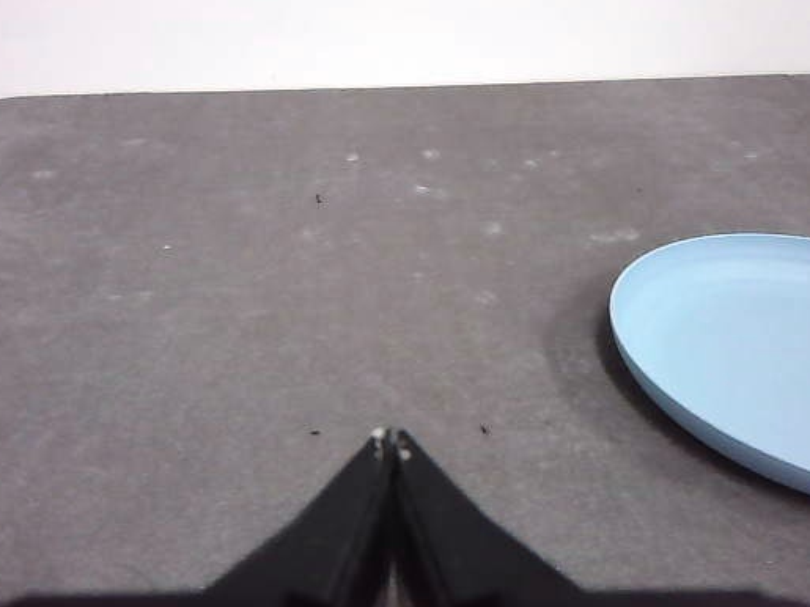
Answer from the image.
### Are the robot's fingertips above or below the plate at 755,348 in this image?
The robot's fingertips appear below the plate at 755,348 in the image.

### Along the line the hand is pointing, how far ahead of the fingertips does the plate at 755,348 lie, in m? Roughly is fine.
0.22 metres along the approach axis.

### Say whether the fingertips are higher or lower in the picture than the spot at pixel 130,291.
In the picture, the fingertips appear lower than the spot at pixel 130,291.

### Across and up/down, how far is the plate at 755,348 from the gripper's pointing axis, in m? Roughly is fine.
Move 0.18 metres right and 0.07 metres down.

